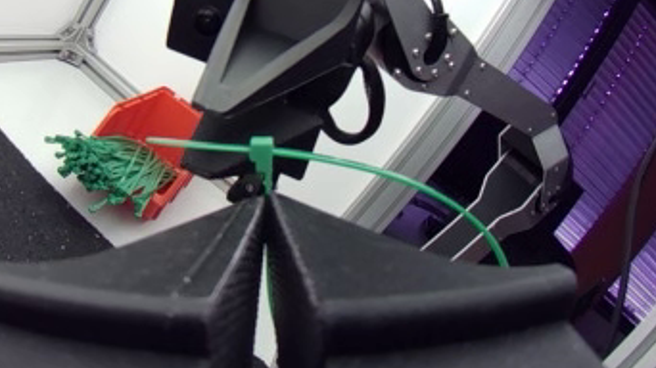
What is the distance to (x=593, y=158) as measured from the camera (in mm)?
2416

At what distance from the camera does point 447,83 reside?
0.30 metres

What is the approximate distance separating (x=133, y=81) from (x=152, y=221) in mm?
390

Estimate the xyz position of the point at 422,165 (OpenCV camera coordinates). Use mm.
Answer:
(177, -29, 801)

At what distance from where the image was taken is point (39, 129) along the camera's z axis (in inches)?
22.63

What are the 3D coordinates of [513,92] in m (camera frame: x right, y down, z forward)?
(0.174, -0.076, 0.373)

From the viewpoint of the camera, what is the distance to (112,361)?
0.04 meters

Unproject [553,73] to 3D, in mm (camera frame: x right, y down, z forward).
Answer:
(1394, -589, 2346)

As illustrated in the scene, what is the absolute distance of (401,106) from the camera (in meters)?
0.81

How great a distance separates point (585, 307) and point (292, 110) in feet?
6.63

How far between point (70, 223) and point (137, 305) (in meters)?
0.53

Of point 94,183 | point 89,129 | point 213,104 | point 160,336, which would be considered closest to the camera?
point 160,336

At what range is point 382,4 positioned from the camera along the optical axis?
0.25 meters

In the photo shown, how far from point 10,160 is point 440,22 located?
54.1 centimetres

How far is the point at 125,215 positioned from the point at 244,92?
0.54 meters

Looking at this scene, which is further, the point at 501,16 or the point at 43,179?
the point at 501,16

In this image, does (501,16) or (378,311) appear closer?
(378,311)

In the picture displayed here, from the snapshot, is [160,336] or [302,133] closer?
[160,336]

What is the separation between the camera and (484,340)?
0.05 meters

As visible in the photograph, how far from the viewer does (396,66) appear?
0.28 m

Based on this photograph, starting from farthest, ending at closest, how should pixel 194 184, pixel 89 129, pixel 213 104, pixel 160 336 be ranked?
pixel 194 184 > pixel 89 129 > pixel 213 104 > pixel 160 336

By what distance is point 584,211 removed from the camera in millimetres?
2518

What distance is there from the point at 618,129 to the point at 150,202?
2790mm
